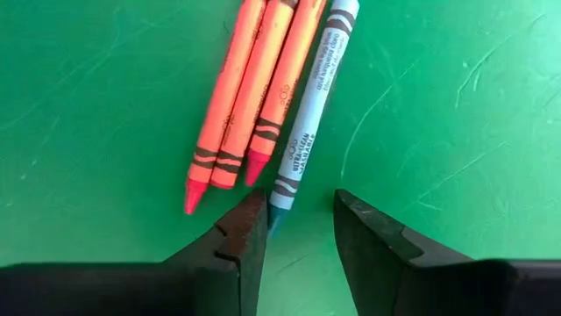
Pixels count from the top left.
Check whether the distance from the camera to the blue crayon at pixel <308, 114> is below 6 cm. Nope.
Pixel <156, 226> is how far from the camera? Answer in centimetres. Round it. 11
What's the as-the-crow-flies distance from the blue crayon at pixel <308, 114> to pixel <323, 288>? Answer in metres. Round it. 0.07
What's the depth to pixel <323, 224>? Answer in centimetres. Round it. 11
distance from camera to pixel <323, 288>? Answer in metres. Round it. 0.11
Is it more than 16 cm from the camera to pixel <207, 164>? Nope.
